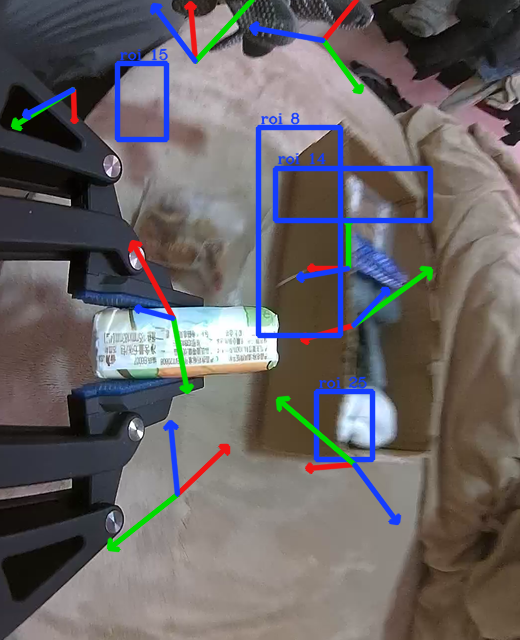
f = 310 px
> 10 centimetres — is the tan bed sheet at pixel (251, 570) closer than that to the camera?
No.
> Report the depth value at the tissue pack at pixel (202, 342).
9.5 centimetres.
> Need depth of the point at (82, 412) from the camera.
6.5 centimetres.
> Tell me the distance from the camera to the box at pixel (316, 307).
17.1 centimetres.
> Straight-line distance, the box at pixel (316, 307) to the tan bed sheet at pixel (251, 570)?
18.0 centimetres.
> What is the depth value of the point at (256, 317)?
10.4 centimetres.
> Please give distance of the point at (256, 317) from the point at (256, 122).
24.6 centimetres.
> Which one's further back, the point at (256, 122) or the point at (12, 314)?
The point at (256, 122).
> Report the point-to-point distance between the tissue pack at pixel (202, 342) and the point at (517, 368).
37.8 centimetres.
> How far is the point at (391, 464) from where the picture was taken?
27.3 centimetres.
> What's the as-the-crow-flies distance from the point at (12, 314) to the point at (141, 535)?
14.1 centimetres.
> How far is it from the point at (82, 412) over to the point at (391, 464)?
30.4 centimetres.
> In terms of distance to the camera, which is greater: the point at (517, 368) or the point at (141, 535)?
The point at (517, 368).
